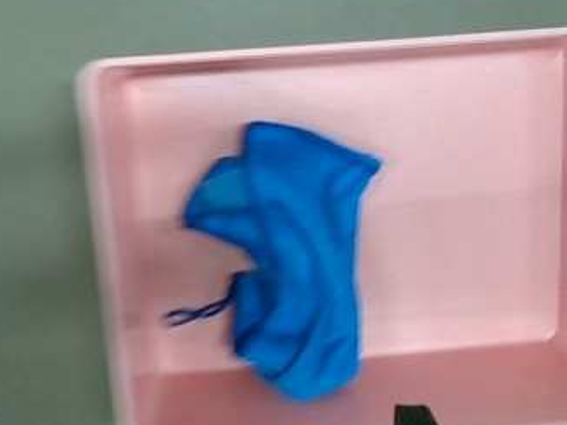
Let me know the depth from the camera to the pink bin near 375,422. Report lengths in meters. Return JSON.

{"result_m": 0.437}

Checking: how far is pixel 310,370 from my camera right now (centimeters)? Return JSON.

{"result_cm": 45.2}

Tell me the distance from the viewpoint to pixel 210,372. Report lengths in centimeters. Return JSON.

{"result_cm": 49.2}

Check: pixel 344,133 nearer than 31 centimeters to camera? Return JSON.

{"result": false}

